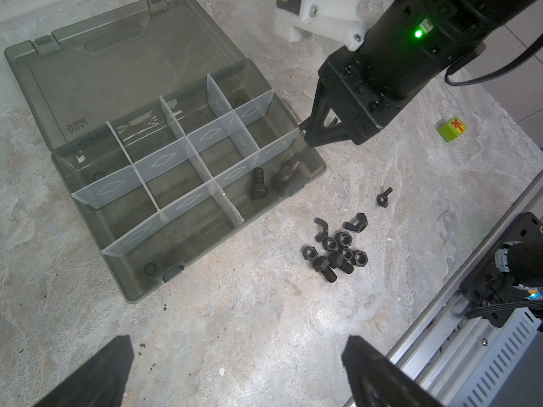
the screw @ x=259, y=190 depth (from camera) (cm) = 32.0
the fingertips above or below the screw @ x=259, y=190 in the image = below
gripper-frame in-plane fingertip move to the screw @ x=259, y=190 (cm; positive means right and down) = +2.7, +2.9
